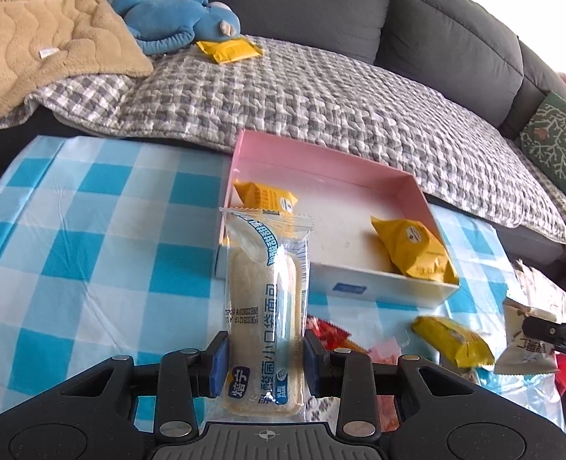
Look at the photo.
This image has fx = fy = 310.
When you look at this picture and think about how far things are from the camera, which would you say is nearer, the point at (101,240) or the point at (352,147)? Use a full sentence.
When the point at (101,240) and the point at (352,147) are compared by distance to the camera, the closer is the point at (101,240).
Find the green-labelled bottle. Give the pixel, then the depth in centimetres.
The camera can't see the green-labelled bottle from here.
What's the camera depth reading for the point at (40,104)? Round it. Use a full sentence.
Relative to the camera, the point at (40,104) sits at a depth of 33 cm.
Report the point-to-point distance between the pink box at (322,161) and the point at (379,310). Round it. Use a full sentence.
The direct distance between the pink box at (322,161) and the point at (379,310) works out to 21 cm.
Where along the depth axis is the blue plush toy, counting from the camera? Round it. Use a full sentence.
The scene depth at the blue plush toy is 52 cm.
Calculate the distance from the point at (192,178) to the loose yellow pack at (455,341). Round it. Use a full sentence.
The 3D distance between the point at (192,178) and the loose yellow pack at (455,341) comes to 33 cm.
